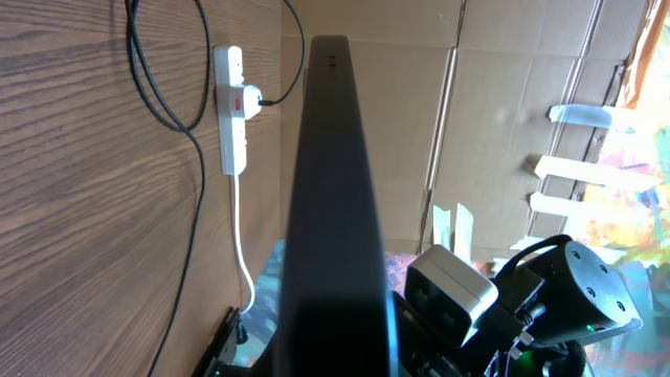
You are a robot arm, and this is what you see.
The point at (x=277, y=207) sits 39.1in from the camera.
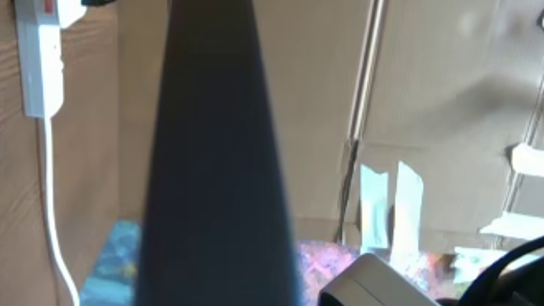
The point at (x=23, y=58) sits 20.6in from the camera.
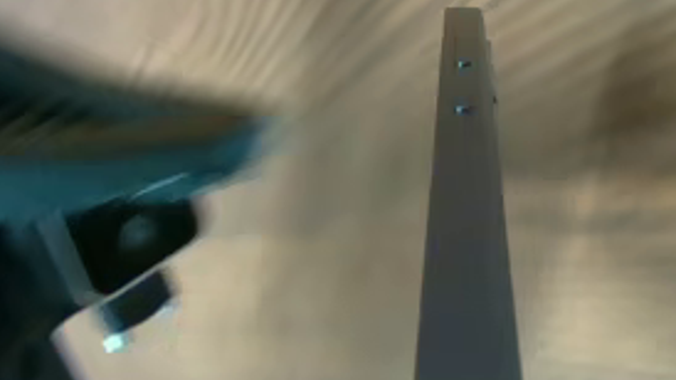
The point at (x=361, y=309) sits 13.3in from the camera.
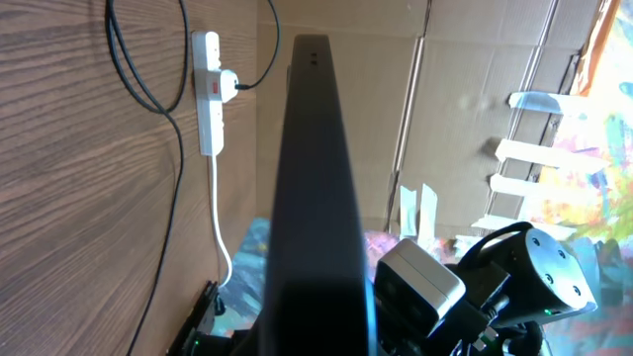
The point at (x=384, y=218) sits 41.0in from the camera.
